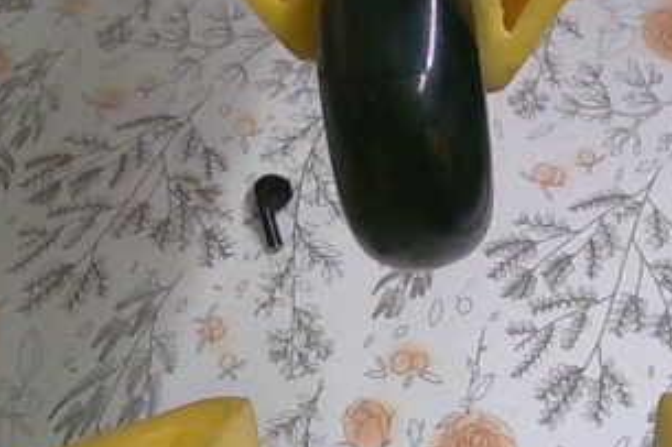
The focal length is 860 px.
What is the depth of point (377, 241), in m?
0.106
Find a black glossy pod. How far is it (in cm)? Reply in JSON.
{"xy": [397, 36], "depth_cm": 9.9}
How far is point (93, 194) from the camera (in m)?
0.360
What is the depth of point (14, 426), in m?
0.302
